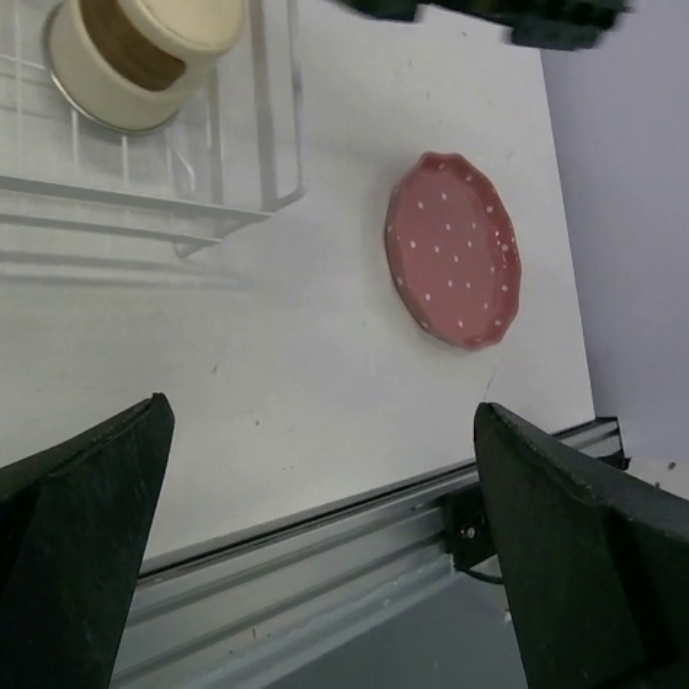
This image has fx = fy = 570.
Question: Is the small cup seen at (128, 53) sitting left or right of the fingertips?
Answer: Pretty sure it's left.

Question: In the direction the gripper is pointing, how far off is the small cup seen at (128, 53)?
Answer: 18.3 cm forward.

